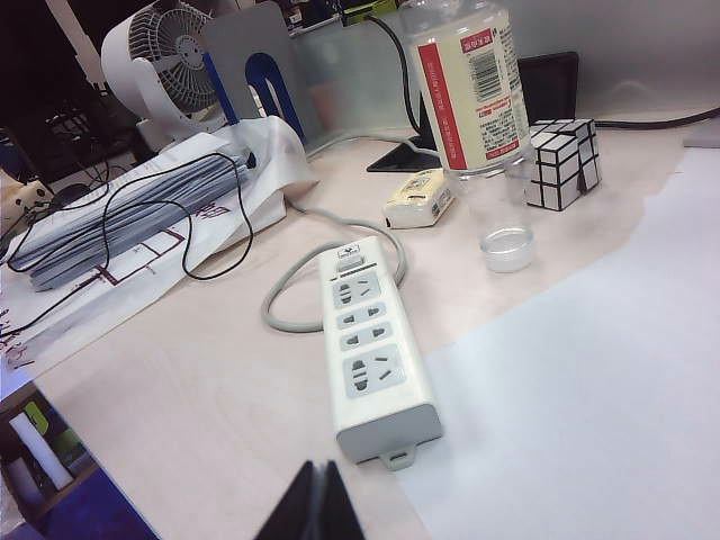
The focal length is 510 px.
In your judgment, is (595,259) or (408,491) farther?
(595,259)

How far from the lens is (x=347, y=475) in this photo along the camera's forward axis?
28.4cm

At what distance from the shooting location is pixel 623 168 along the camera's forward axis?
47.4cm

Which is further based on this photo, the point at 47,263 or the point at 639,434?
the point at 47,263

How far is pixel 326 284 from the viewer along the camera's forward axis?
0.389 meters

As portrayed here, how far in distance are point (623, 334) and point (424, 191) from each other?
0.818 ft

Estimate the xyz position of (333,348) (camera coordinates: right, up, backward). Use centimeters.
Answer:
(-2.1, -5.0, -32.2)

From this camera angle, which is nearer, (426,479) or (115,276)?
(426,479)

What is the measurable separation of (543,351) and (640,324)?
0.058 metres

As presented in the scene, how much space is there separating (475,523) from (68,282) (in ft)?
1.894

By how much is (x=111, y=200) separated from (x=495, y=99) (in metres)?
0.545

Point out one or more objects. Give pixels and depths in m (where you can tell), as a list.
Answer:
- power strip (371, 350): 0.308 m
- clear cap (506, 249)
- mirror cube (563, 163)

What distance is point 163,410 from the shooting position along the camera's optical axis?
39.3cm

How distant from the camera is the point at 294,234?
599 millimetres

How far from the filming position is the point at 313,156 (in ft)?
2.801

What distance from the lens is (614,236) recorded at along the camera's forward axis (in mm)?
390

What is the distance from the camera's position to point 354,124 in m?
0.888

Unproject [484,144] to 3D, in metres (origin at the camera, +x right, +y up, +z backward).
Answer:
(0.076, 0.080, -0.332)
